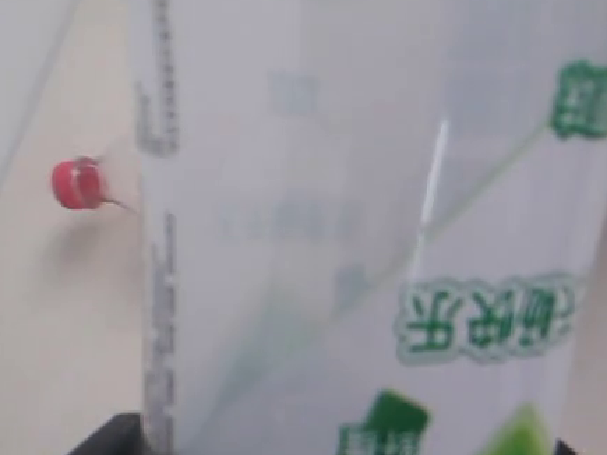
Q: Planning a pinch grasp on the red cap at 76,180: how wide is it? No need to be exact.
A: 1 inch.
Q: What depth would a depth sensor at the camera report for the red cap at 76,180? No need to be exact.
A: 16 inches.
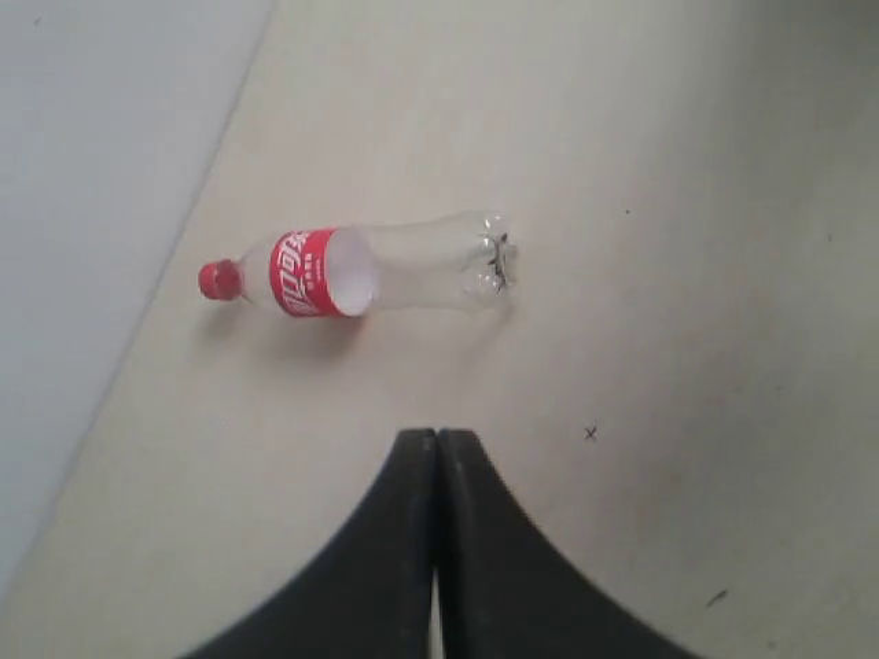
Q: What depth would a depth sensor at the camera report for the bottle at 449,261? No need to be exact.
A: 18 inches.
